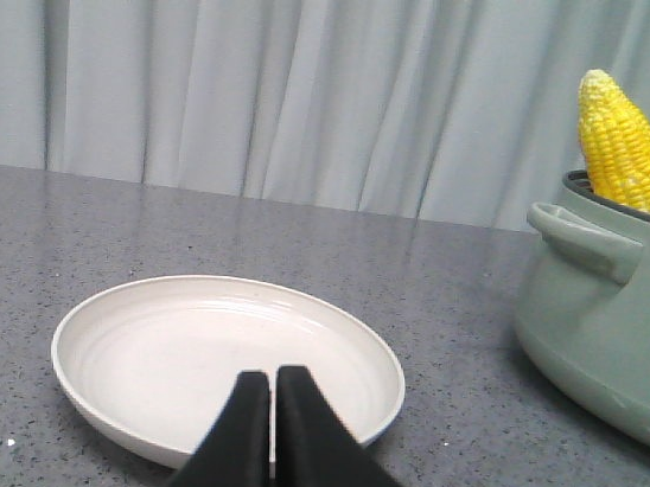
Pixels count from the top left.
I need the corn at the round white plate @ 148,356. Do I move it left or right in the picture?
left
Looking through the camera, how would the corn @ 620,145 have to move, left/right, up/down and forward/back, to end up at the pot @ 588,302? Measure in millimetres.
24 left, 95 down and 8 back
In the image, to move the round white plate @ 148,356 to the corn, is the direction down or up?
up
